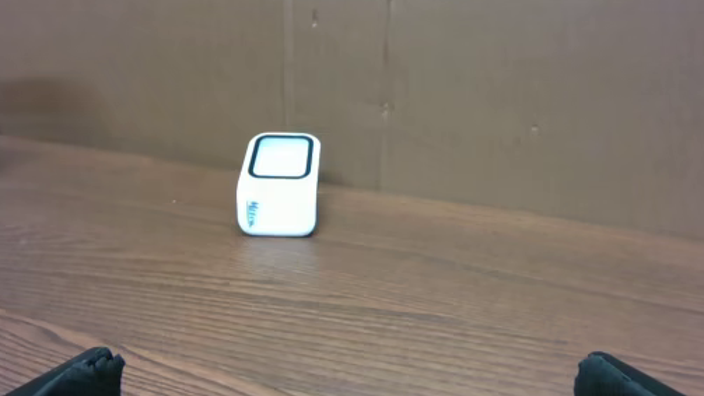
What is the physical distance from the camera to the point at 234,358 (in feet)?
1.139

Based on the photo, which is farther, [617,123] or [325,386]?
[617,123]

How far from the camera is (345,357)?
1.152 ft

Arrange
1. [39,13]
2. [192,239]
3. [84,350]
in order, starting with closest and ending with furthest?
[84,350], [192,239], [39,13]

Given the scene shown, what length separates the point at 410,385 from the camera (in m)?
0.327

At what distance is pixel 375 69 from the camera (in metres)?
0.599

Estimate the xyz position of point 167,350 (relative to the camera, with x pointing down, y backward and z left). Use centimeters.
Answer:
(11.9, -35.3, 14.4)

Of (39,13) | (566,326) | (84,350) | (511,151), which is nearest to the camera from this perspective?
(84,350)

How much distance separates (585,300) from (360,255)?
227mm

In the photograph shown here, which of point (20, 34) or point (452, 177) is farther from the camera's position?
point (20, 34)

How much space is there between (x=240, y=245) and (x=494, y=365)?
0.293 meters

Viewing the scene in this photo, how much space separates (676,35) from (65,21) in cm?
86.1

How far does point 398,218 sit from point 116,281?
1.060 ft

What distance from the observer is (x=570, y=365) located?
34.9 centimetres

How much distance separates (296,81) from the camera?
641 mm

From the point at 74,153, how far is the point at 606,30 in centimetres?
81.1

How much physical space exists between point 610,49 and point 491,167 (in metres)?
0.190

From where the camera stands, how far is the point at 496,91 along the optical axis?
1.844 feet

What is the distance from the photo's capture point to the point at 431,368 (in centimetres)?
34.2

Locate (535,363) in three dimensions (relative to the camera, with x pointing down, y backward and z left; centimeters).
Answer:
(13.0, -35.1, -14.4)

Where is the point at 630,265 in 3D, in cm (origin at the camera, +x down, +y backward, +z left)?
(7.4, -48.9, -30.6)

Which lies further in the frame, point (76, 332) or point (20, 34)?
point (20, 34)

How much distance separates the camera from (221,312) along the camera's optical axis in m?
0.398
